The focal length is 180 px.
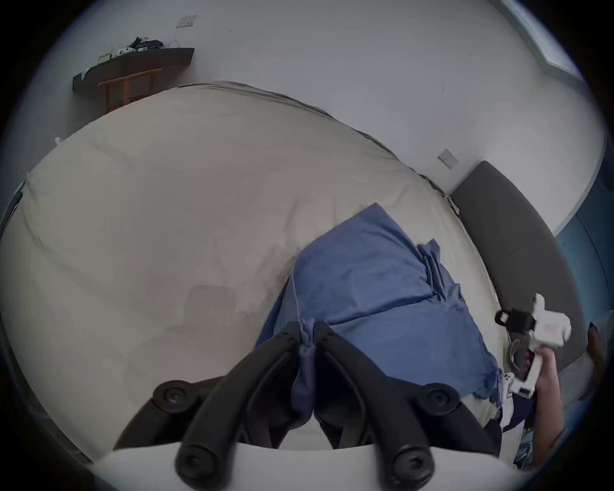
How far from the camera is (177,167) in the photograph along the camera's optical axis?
246mm

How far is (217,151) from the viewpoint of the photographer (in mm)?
313

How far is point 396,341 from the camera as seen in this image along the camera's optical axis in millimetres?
220

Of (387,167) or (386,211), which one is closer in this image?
(386,211)

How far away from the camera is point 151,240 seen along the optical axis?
16.9 centimetres

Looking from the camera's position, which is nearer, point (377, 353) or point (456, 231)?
point (377, 353)

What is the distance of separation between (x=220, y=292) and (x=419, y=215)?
0.643 meters

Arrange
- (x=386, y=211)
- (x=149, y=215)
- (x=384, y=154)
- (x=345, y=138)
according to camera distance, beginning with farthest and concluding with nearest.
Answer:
(x=384, y=154) → (x=345, y=138) → (x=386, y=211) → (x=149, y=215)

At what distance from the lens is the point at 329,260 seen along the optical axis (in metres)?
0.261

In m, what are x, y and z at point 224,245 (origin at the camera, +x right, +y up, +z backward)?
(-0.103, 0.002, -0.211)

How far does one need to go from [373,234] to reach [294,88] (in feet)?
3.635

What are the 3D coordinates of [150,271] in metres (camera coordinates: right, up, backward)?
(-0.174, -0.028, -0.152)

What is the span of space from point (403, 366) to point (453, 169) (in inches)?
60.19

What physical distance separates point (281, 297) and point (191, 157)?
305 millimetres

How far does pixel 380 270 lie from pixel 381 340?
12.3cm

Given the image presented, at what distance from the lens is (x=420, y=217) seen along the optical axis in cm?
55.9

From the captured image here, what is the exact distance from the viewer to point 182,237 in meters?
0.191

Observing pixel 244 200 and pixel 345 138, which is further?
pixel 345 138

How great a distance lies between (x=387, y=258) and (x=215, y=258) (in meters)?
0.285

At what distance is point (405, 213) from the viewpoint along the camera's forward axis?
0.508m

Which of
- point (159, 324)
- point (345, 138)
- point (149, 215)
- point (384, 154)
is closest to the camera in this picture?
point (159, 324)

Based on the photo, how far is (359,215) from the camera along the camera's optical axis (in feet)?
1.185

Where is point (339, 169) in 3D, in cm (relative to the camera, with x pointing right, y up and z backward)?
(9.1, 21.7, -47.7)
